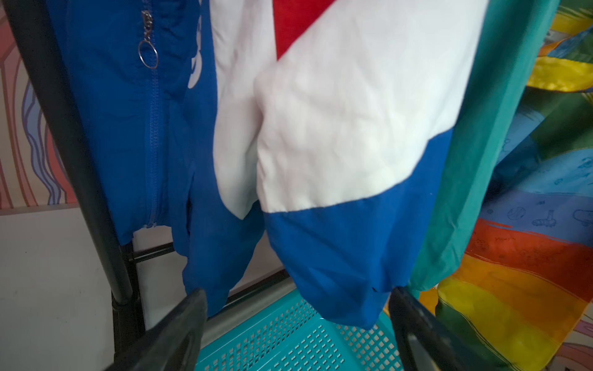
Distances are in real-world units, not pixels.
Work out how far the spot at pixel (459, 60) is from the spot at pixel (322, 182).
~2.2 in
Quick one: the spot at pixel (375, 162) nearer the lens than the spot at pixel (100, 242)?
Yes.
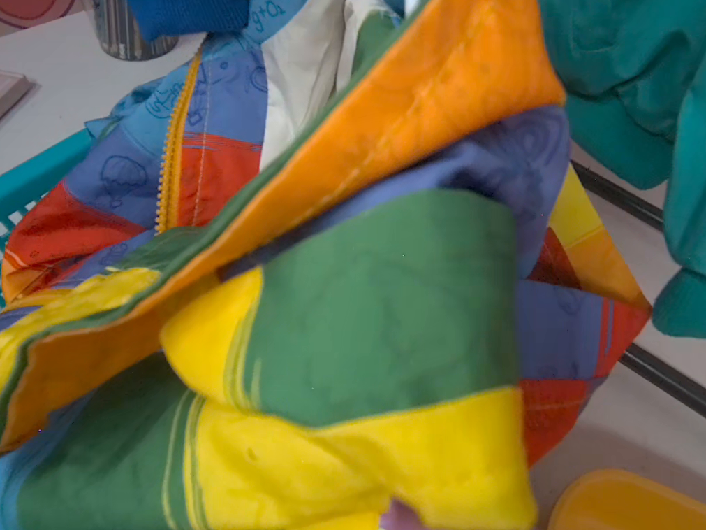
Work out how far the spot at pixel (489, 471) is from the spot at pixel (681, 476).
~15.0 in
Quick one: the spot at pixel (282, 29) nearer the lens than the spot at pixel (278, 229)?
No.
